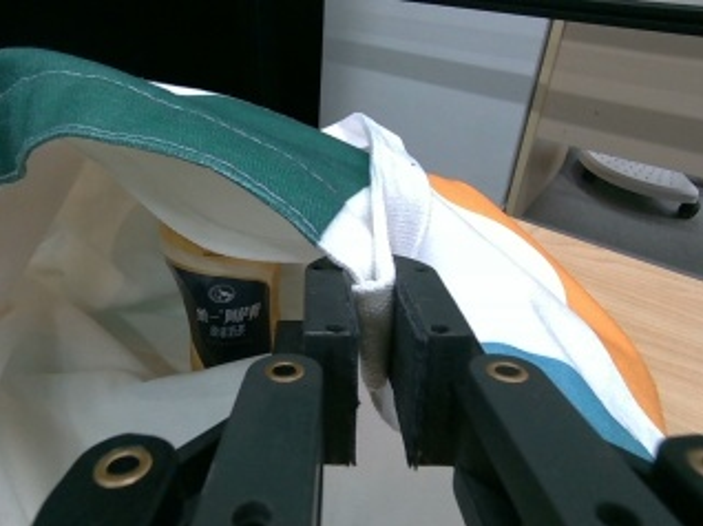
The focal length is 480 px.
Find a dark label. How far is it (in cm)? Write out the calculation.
Location: (226, 301)
Edges: (189, 315), (268, 296)
Apparent size = √((268 - 189)² + (315 - 296)²) = 81 px
Physical size ≈ 4.2 cm
Depth = focal length · physical size / apparent size = 480 · 4.2 / 81 = 24.9 cm
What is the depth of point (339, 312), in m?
0.084
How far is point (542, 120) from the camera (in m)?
1.310
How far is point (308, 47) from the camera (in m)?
1.310
